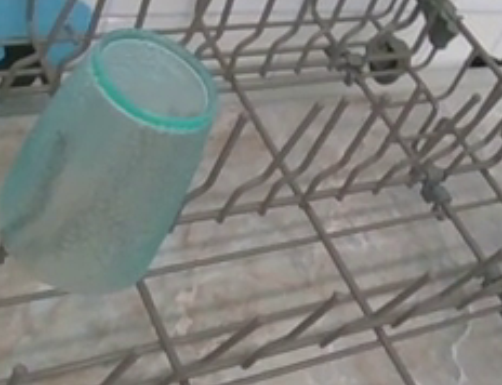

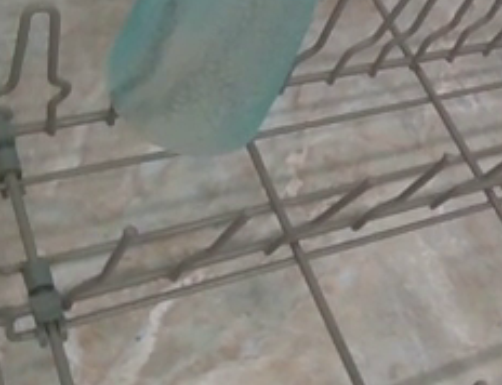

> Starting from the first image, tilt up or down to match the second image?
Down
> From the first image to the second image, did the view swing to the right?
No
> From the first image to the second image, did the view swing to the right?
No
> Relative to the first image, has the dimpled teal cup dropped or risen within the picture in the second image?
Risen
